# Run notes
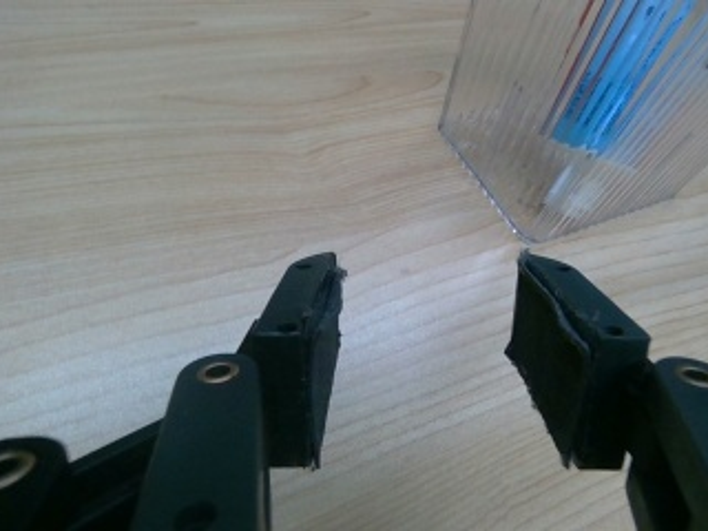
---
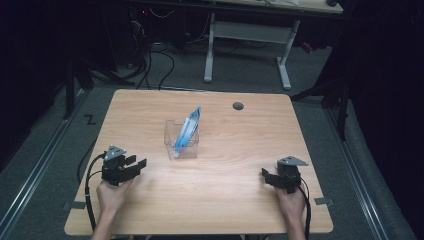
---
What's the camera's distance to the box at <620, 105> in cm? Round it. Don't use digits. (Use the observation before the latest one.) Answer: fourteen centimetres
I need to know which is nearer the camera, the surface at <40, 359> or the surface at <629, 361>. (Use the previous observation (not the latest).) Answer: the surface at <629, 361>
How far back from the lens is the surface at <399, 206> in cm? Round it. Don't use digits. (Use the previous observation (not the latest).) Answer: twenty centimetres
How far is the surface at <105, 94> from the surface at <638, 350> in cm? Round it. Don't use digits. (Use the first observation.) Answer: twenty-three centimetres
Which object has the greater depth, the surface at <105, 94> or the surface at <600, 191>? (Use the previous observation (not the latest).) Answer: the surface at <105, 94>
